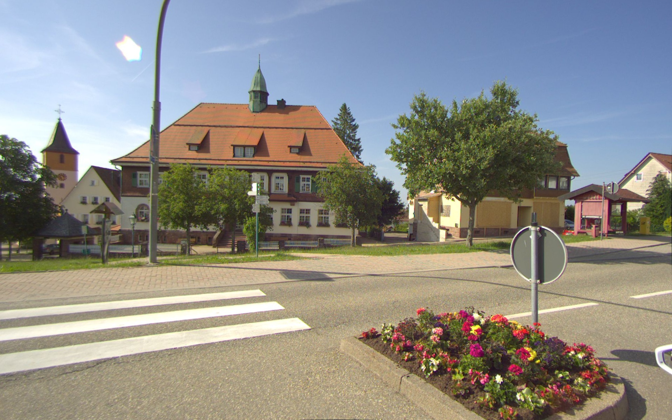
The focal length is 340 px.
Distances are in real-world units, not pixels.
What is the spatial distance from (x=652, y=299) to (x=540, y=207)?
37.9 m

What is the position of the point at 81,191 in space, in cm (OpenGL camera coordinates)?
(-4344, 337, -5824)

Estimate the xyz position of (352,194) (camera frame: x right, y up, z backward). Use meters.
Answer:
(1.18, 1.55, -29.97)

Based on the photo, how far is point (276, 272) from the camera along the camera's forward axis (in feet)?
27.3

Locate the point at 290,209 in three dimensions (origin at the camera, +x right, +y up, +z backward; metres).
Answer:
(-5.47, 0.37, -39.02)

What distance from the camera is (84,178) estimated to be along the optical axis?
191 feet

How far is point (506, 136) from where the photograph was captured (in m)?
12.2

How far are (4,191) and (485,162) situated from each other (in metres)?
37.6

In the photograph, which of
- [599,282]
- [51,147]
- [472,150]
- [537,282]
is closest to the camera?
[537,282]

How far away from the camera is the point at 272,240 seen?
31.9m

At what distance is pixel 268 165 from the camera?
125ft

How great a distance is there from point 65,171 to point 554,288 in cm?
8834

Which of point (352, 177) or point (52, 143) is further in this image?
point (52, 143)

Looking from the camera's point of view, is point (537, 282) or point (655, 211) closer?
point (537, 282)

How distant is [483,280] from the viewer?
796 centimetres

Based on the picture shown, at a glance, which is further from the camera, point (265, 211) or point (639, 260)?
point (265, 211)

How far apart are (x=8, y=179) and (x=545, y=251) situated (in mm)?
40450

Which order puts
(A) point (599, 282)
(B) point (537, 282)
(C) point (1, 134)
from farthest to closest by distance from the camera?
(C) point (1, 134) > (A) point (599, 282) > (B) point (537, 282)

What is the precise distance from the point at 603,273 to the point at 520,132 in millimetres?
4968

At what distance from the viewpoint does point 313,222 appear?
128ft

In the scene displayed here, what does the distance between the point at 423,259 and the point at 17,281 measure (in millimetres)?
9779

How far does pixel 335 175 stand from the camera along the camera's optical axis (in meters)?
30.4

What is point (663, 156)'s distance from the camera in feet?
173
